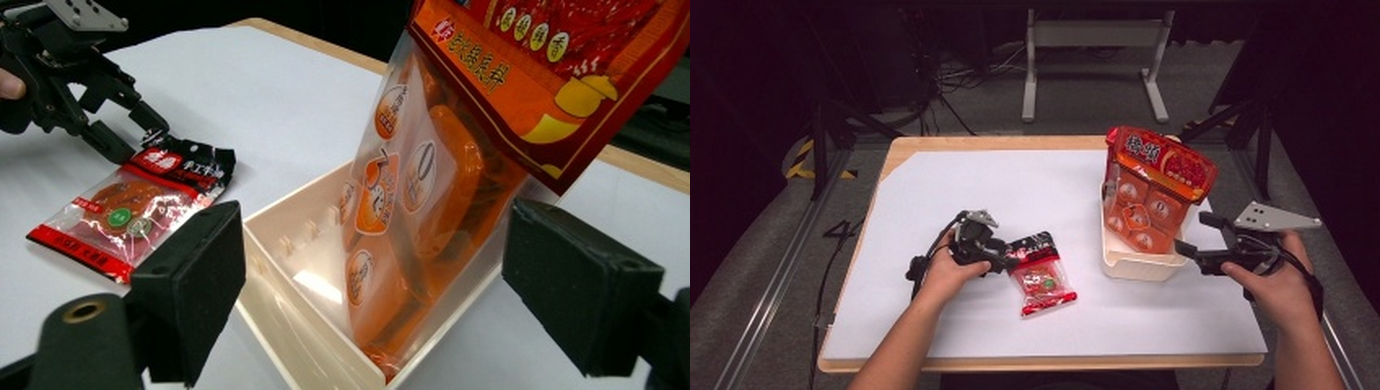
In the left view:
Q1. Give me the range from the camera to the packet seen at (x=139, y=208). Report lengths in millimetres.
A1. 292mm

Q2. Give me the range from the camera to the box seen at (x=285, y=323). Report lengths in millimetres.
A2. 242mm

Q3. Give me the range from the camera to the bag seen at (x=424, y=187). Report lengths in millimetres.
A3. 161mm

Q4. Give me the range from the camera to the spot at (x=495, y=79). Report lengths in millimetres.
A4. 136mm

